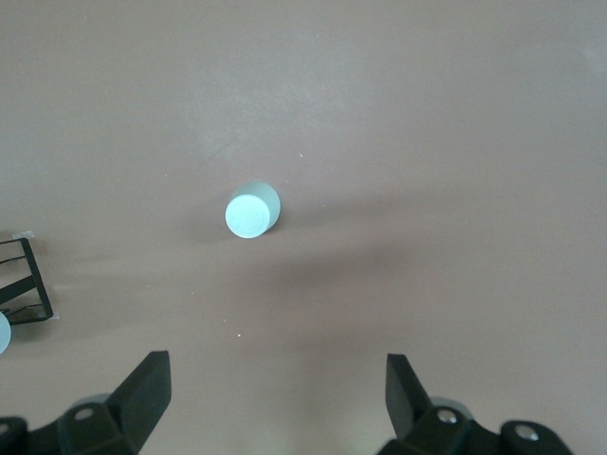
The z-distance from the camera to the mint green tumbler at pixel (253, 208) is 46.2 cm.
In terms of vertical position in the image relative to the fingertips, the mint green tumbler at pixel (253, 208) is further up.
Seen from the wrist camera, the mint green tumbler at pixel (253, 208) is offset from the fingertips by 5.2 cm to the left.
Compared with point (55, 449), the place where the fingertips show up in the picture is higher.
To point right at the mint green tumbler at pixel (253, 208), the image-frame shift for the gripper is up.
